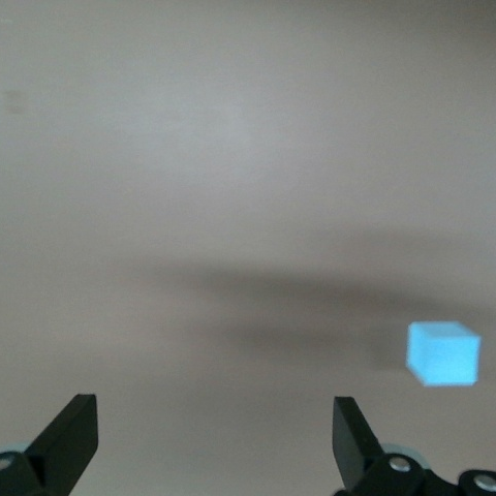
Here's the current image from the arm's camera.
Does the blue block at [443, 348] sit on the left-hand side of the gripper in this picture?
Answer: No
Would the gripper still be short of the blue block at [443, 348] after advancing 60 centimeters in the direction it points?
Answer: No
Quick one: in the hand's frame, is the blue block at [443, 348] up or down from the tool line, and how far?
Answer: Down 8.6 centimeters
